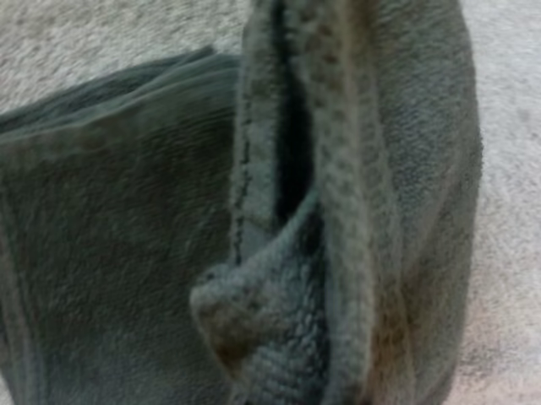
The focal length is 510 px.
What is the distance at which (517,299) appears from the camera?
0.25 m

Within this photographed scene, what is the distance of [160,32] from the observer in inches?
9.33

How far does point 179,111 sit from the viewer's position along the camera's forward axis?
0.592 feet

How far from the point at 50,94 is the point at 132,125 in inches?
1.40

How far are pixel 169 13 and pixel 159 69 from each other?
2.41 inches

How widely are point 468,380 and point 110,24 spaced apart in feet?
0.79

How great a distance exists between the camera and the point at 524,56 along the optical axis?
0.24 meters

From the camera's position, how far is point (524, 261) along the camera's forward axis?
0.25 m

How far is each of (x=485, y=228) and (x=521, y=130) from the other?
4.8 cm

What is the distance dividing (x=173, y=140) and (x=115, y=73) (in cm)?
3.6

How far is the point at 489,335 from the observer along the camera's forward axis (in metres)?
0.26

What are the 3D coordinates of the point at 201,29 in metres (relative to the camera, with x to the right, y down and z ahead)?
(-0.037, -0.084, 0.236)

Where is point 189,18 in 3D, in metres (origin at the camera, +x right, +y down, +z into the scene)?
(-0.042, -0.088, 0.236)

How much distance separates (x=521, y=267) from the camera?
25.1 cm

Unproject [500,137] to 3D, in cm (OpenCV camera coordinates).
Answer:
(10.2, -3.5, 24.1)

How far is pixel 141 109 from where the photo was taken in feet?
0.59

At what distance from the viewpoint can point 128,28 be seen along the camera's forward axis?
9.32 inches
